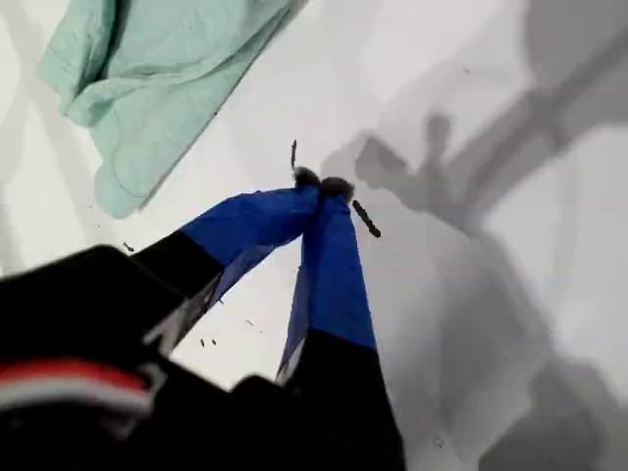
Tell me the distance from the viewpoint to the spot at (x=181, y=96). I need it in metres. It's about 0.277 m away.
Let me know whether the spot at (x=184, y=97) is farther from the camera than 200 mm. Yep
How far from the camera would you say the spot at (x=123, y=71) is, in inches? The depth is 12.4 in.
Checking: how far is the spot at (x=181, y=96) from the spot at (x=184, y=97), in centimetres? Close to 0.3 cm.
